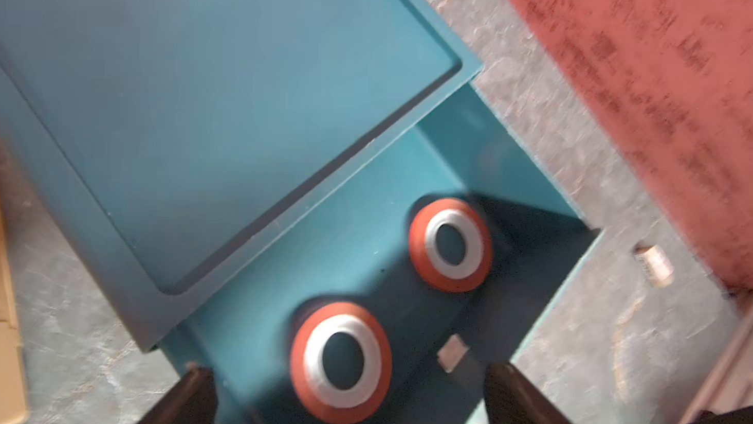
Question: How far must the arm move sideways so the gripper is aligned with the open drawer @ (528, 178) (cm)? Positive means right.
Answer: +9.9

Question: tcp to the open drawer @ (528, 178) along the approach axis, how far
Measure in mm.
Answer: 110

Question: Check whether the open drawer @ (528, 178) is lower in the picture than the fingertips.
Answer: no

